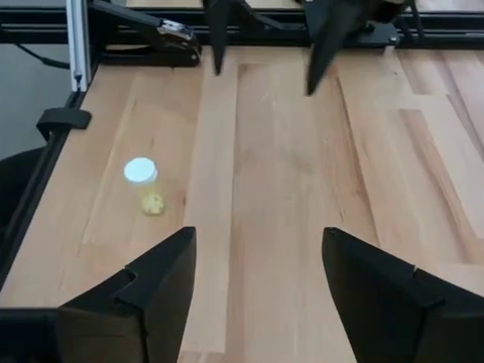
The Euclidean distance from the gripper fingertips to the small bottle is 19 centimeters.
